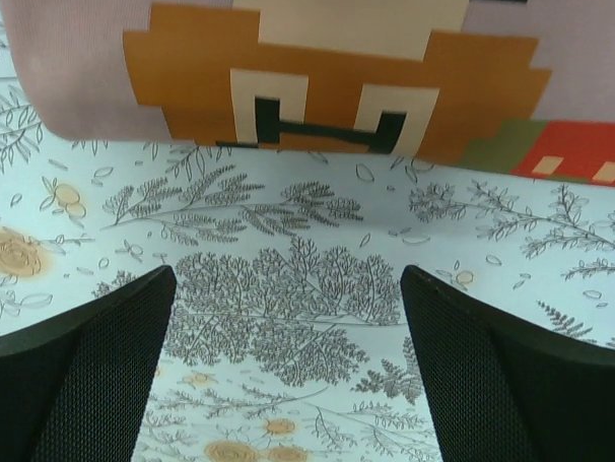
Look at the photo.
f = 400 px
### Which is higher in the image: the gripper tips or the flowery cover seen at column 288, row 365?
The gripper tips.

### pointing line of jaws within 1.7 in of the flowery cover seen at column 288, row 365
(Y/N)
N.

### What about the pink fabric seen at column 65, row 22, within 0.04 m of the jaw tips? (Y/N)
N.

